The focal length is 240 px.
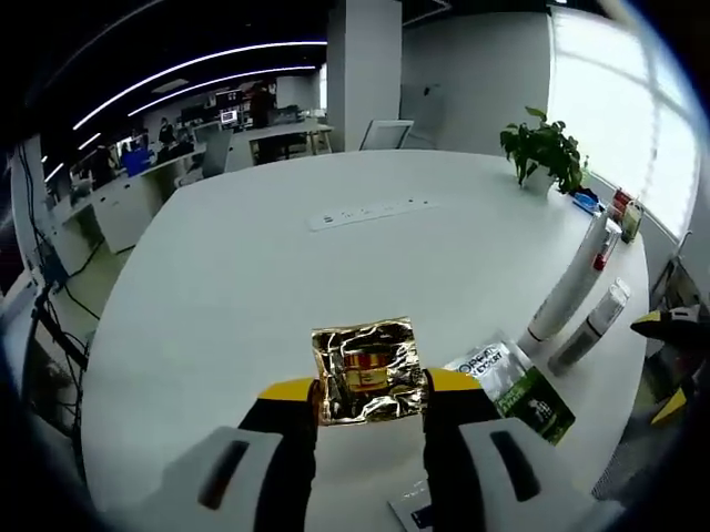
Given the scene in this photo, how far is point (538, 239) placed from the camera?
41.1 cm

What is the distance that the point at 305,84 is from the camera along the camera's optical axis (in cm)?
397.8

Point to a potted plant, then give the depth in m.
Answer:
[544, 144], 0.549 m

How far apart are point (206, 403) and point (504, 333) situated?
33.6cm

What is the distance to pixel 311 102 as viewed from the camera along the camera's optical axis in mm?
4231

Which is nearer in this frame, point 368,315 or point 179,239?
point 368,315

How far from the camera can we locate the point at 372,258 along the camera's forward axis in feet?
1.134

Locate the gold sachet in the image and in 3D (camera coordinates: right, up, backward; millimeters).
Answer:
(368, 370), at (5, -57, -118)

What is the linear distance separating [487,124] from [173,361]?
2990 millimetres

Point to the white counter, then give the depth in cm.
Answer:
[255, 278], 30.7 cm

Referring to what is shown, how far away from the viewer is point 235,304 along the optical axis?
270 millimetres

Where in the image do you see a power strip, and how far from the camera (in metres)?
(373, 208), 0.479 metres

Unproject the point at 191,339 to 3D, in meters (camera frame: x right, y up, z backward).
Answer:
(-0.204, -0.090, -0.220)

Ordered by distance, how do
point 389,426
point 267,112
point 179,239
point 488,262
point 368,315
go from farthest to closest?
1. point 267,112
2. point 179,239
3. point 488,262
4. point 368,315
5. point 389,426

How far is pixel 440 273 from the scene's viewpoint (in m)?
0.323

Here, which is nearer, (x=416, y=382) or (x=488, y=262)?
(x=416, y=382)

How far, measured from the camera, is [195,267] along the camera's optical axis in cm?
32.4

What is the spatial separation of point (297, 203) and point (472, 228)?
14.84 inches

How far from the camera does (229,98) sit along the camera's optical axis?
3.160 metres

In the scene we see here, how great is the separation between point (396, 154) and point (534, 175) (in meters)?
0.587

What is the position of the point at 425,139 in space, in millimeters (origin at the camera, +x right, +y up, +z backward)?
(940, 1808, -2906)
